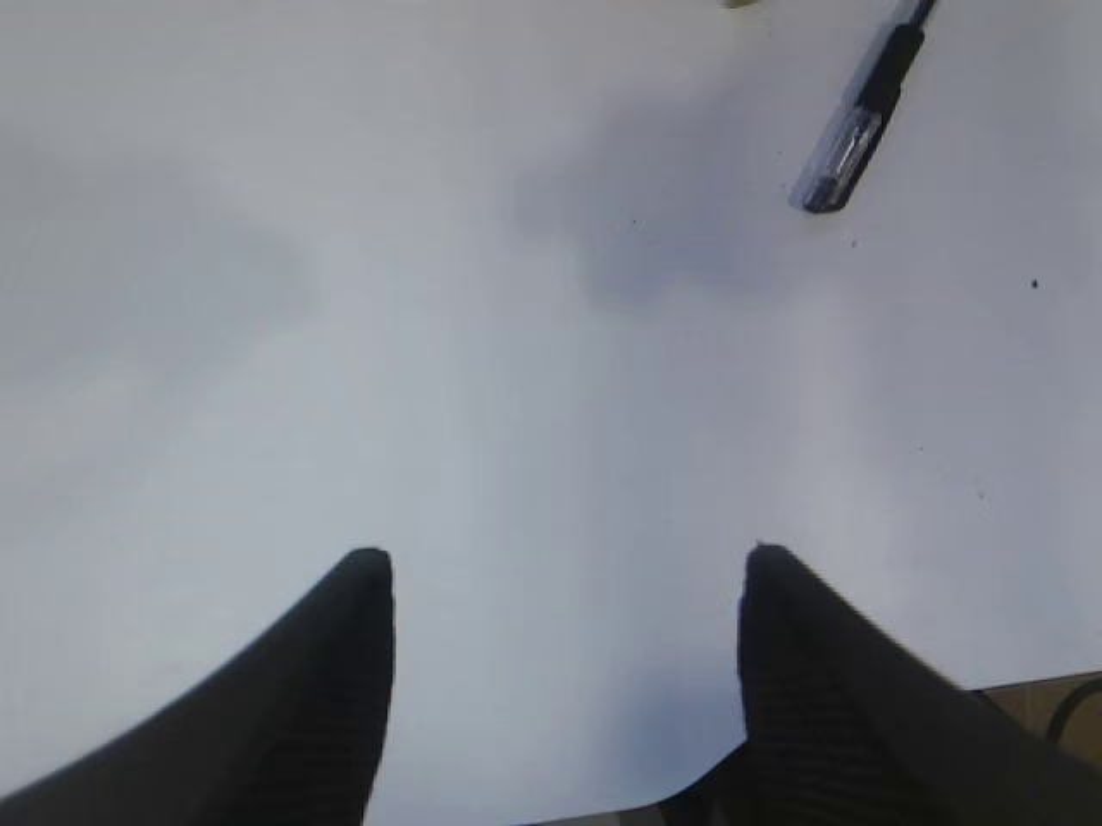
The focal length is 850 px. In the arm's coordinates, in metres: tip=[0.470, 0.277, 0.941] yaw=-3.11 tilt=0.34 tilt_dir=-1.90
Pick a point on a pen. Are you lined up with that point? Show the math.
Pen: pixel (835, 179)
Going straight down, the gripper lands at: (499, 454)
Gap right in the picture: about 0.112 m
Gap up in the picture: about 0.093 m
Picture right, in the arm's axes = (cos(yaw), sin(yaw)) = (cos(-3.11), sin(-3.11)) = (-1.000, -0.032)
Picture up, in the arm's axes = (-sin(yaw), cos(yaw)) = (0.032, -1.000)
Move = gap right * picture right + gap up * picture up = 0.112 * (-1.000, -0.032) + 0.093 * (0.032, -1.000) = (-0.109, -0.097) m
New position = tip + move = (0.470, 0.277) + (-0.109, -0.097) = (0.361, 0.180) m
Distance to move = sqrt((-0.109)^2 + (-0.097)^2) = 0.146 m
Lined up (within 0.02 m)? 0.146 >= 0.02, so no
